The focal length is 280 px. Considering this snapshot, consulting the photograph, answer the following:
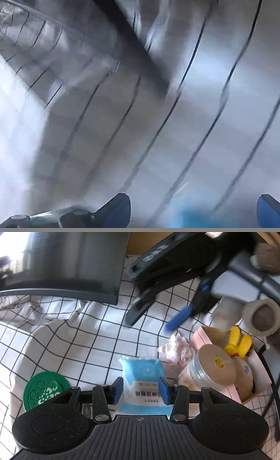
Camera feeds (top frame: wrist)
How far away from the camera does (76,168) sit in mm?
334

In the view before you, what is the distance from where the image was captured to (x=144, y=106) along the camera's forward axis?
1.016 feet

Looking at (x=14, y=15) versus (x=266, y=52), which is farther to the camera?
(x=14, y=15)

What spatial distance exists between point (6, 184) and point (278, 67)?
0.413 meters

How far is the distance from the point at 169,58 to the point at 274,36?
0.370ft

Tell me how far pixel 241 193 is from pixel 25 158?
26.5 cm

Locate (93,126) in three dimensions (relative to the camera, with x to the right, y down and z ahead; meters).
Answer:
(-0.056, 0.014, 0.332)

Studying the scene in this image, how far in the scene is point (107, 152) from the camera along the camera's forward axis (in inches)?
12.60

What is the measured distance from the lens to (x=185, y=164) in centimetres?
27.0

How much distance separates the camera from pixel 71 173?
0.336m

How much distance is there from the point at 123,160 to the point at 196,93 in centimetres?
10.8

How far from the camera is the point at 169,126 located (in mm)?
290

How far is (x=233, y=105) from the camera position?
24.6 centimetres

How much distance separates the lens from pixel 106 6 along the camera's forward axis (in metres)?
0.130

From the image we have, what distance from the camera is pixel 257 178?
23.0 centimetres

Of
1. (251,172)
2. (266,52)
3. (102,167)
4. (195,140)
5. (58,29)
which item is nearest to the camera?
(266,52)

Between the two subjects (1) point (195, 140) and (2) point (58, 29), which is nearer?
(1) point (195, 140)

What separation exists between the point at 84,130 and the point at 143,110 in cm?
7.8

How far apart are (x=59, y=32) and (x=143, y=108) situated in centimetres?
18.9

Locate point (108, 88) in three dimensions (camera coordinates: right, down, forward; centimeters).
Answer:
(-3.7, -3.0, 32.0)

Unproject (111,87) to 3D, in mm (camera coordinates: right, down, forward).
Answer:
(-33, -31, 320)

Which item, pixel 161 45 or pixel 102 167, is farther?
pixel 102 167

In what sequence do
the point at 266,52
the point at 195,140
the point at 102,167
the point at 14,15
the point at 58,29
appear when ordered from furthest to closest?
1. the point at 14,15
2. the point at 58,29
3. the point at 102,167
4. the point at 195,140
5. the point at 266,52
